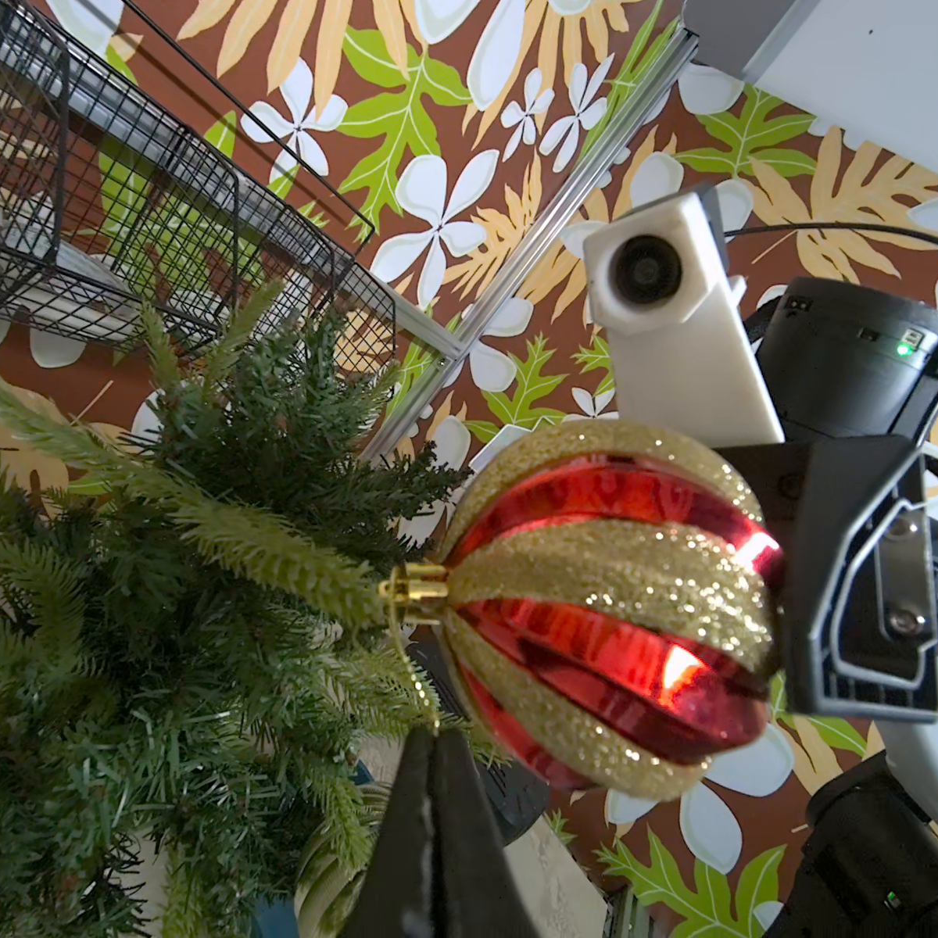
Operator: The red-and-gold striped ornament located at (x=610, y=555) — how wide is it in reality, in cm?
Robot: A grasp on the red-and-gold striped ornament located at (x=610, y=555) requires a jaw opening of about 5.9 centimetres.
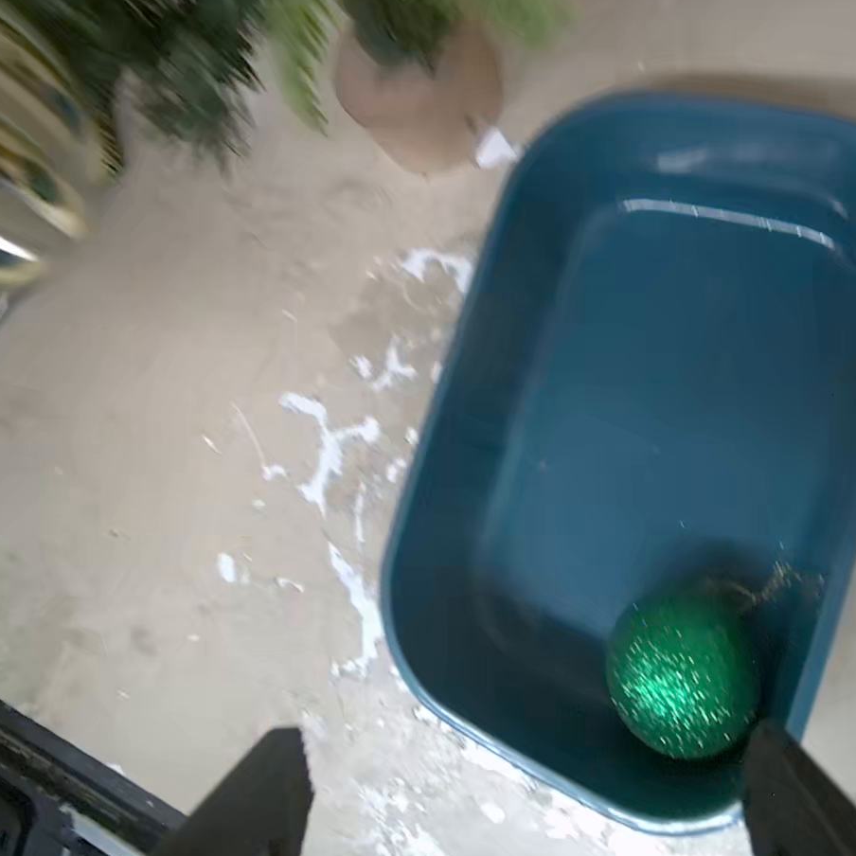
Operator: The glittery green bauble located at (x=679, y=652) — how wide is it in reality, in cm?
Robot: A grasp on the glittery green bauble located at (x=679, y=652) requires a jaw opening of about 5.4 centimetres.
